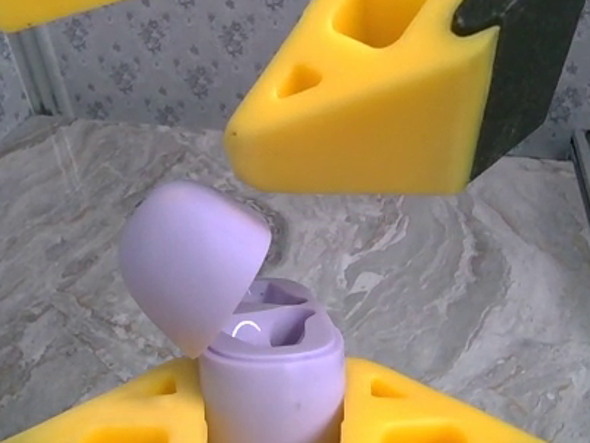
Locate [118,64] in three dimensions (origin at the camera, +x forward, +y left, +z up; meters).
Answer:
(0.795, 0.251, 0.224)

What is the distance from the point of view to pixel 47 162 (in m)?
0.706

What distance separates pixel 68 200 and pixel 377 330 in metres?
0.378

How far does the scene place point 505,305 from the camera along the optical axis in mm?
510

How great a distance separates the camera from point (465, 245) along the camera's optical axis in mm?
568

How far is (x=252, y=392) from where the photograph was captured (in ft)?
0.238

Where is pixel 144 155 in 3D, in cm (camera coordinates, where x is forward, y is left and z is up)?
(70.8, 18.7, 8.3)

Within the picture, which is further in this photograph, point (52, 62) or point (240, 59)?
point (52, 62)

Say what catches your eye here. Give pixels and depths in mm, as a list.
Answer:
- lid [190,255]: 71 mm

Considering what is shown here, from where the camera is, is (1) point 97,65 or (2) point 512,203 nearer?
(2) point 512,203

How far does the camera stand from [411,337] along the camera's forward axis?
19.19 inches

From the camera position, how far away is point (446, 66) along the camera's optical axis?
0.073 m

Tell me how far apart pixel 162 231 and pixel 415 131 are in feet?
0.125

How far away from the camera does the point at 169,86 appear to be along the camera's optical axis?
0.801 m

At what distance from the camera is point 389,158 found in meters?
0.087

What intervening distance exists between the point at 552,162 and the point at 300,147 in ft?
2.135

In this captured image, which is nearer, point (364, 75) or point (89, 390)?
point (364, 75)

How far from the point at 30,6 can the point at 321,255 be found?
0.453 metres
